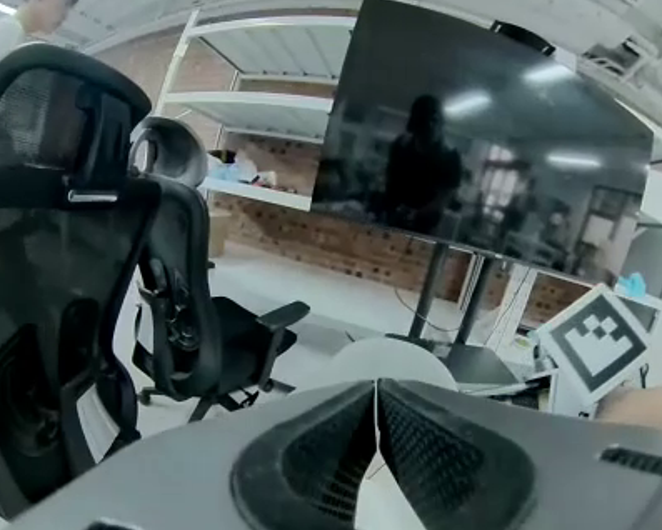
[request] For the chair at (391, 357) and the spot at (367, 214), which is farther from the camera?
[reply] spot at (367, 214)
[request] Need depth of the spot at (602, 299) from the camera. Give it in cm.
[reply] 11.0
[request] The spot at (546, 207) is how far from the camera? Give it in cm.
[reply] 61.0
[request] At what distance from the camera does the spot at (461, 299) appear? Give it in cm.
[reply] 147.4
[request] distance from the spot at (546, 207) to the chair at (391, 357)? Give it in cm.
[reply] 67.9
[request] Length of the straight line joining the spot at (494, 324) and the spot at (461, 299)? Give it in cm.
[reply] 61.5
